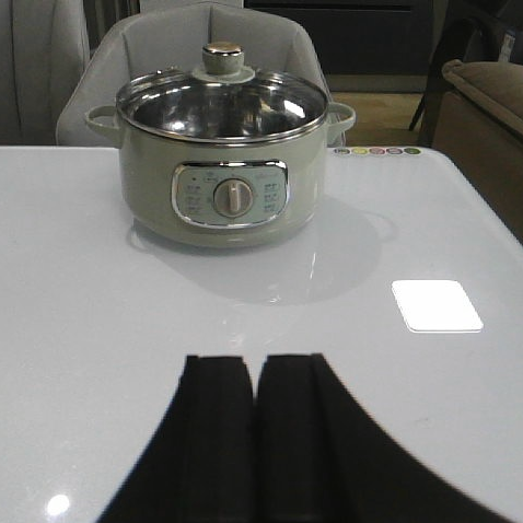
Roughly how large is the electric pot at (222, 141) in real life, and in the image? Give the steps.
Actual size ≈ 25.0 cm
Opposite edges: (116, 98), (317, 200)
Size in pixels = √((317 − 116)² + (200 − 98)²) = 225 px
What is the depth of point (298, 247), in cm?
62.5
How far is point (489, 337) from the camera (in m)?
0.51
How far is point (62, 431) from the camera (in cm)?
41.1
